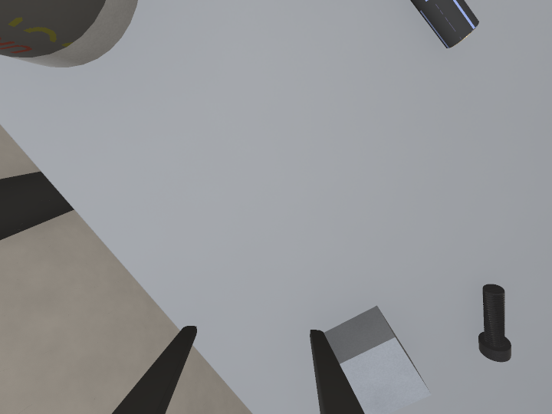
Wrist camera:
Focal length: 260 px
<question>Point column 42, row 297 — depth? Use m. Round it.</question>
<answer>0.39 meters.</answer>
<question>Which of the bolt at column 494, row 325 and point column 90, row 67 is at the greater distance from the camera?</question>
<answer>The bolt at column 494, row 325.</answer>
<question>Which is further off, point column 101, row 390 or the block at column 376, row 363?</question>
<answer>Point column 101, row 390.</answer>
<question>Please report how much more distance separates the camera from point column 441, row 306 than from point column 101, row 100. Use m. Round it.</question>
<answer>0.03 meters.</answer>
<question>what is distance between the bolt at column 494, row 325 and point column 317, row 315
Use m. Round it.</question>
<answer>0.08 meters.</answer>
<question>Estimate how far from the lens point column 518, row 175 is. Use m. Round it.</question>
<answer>0.11 meters.</answer>
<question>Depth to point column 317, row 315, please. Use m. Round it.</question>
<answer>0.13 meters.</answer>
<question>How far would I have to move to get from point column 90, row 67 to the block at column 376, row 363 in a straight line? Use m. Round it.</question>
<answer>0.17 meters.</answer>
